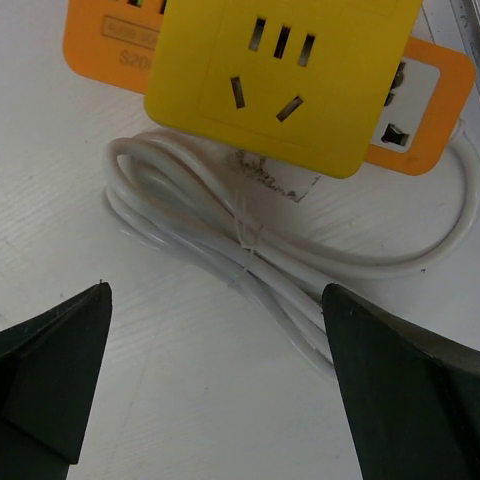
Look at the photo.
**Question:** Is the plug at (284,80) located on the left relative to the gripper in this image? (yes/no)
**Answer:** no

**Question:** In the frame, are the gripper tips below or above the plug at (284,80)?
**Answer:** below

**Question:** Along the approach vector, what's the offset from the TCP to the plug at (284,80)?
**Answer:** 4.2 cm

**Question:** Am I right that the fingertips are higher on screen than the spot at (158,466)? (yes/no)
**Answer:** yes

